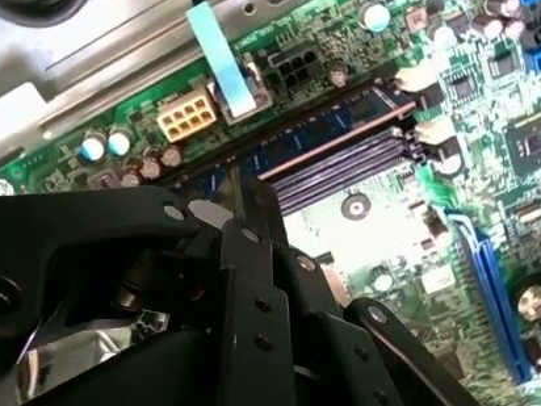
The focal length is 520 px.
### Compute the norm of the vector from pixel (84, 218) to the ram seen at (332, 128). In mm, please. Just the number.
94

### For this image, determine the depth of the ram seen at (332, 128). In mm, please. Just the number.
168

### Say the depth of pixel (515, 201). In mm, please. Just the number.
221

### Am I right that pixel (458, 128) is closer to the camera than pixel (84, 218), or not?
no

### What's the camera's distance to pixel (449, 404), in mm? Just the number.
99

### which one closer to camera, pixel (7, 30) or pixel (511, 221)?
pixel (7, 30)

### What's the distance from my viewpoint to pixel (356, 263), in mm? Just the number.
226

